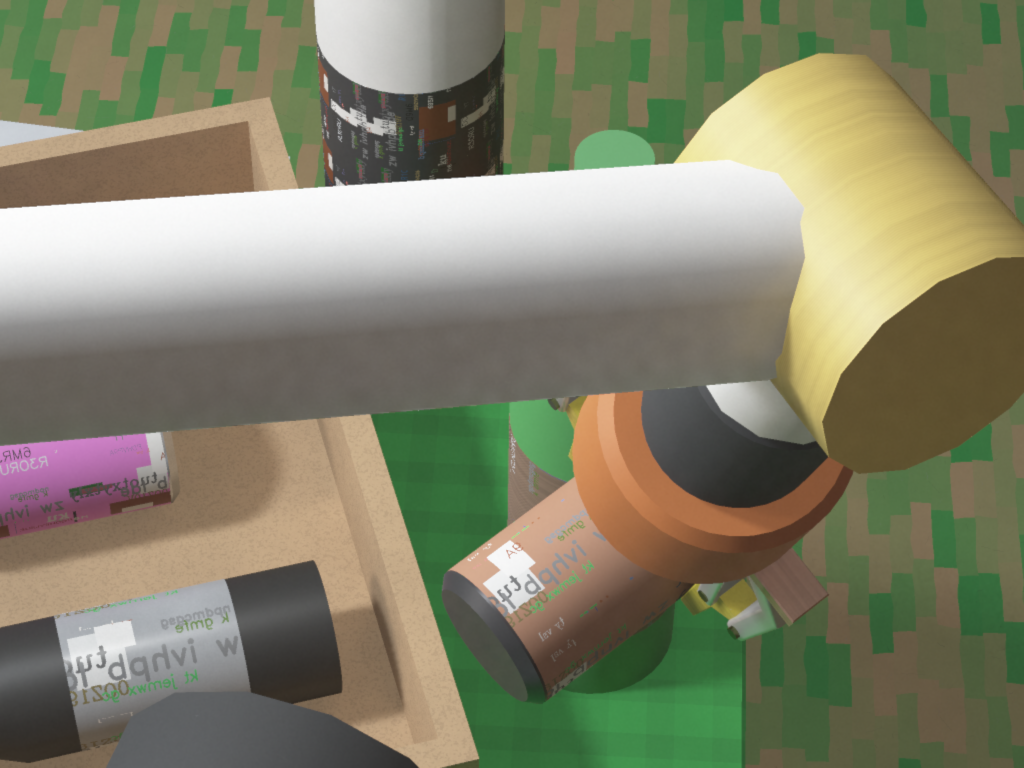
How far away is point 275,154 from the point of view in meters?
1.351

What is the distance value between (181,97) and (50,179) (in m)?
1.197

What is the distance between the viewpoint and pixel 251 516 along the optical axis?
1.298m

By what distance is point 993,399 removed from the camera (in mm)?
652

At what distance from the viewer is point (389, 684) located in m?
1.238

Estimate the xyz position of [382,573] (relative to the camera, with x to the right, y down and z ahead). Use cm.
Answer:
(-5.6, 8.2, 120.5)

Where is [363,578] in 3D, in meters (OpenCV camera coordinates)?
(-0.068, 0.090, 1.276)

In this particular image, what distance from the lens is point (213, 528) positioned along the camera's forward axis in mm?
1293

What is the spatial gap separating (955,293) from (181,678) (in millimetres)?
634

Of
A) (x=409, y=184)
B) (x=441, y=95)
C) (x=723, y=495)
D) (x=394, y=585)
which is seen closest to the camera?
(x=409, y=184)

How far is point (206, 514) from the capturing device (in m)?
1.299

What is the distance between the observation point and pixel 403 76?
1.256 m

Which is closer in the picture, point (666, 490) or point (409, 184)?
point (409, 184)

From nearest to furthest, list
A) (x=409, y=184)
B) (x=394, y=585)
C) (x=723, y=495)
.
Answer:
(x=409, y=184) < (x=723, y=495) < (x=394, y=585)

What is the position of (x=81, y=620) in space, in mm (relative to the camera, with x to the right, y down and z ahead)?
(-185, 101, 1188)

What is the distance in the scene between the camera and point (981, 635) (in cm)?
216.4

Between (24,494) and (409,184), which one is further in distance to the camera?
(24,494)

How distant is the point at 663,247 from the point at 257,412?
9.7cm

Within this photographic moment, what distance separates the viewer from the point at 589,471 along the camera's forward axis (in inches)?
31.67

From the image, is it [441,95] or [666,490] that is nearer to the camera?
[666,490]

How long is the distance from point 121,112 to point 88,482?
1.325 m

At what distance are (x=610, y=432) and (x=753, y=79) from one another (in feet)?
5.966

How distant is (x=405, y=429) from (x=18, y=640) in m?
0.240
